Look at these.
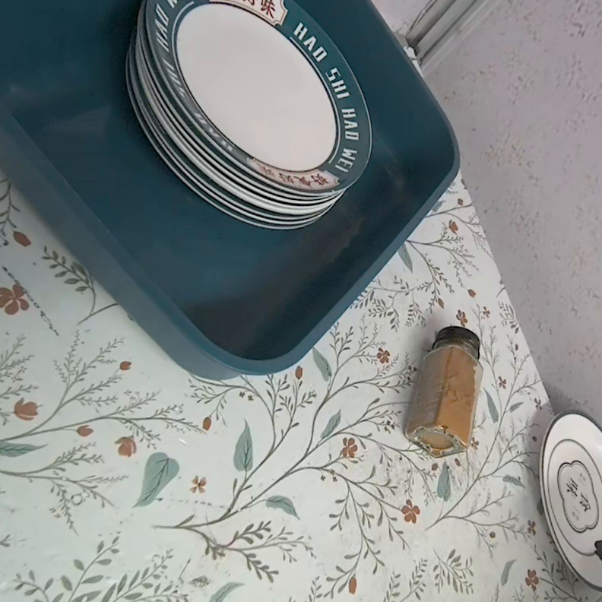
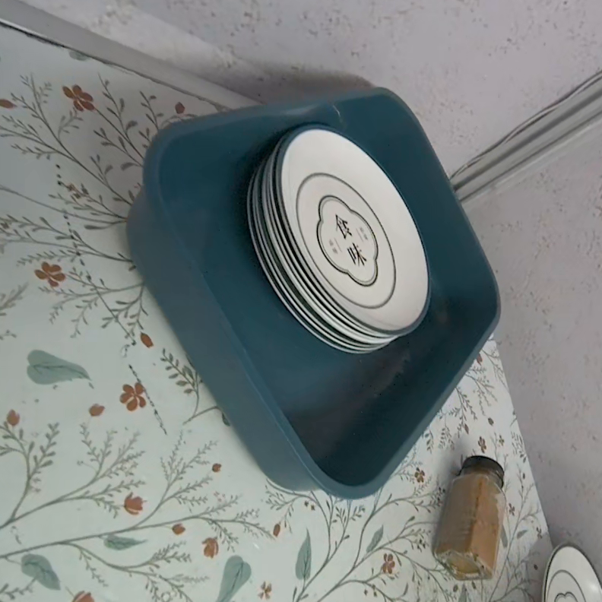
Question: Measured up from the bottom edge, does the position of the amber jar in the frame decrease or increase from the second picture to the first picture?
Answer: Increase.

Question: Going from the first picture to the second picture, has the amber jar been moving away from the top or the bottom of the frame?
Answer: The top.

